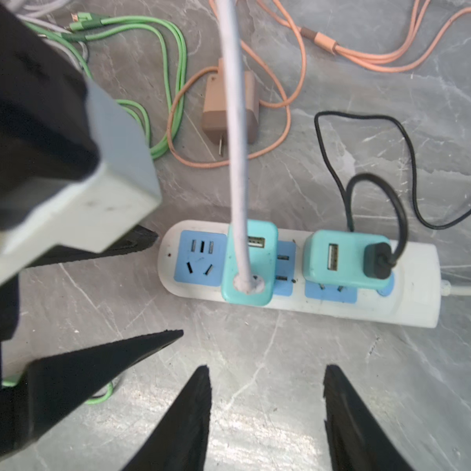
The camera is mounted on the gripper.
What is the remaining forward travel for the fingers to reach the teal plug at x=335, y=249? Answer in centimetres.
About 5.2 cm.
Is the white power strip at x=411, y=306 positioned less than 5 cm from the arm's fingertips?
No.
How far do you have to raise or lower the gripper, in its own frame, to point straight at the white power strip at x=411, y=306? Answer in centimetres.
2.8 cm down.
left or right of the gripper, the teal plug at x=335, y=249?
Right.
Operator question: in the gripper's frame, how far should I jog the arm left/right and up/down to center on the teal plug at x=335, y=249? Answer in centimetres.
3.3 cm right / 2.1 cm up.
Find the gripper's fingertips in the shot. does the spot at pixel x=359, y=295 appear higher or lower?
Higher.
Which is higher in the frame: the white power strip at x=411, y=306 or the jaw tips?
The white power strip at x=411, y=306.
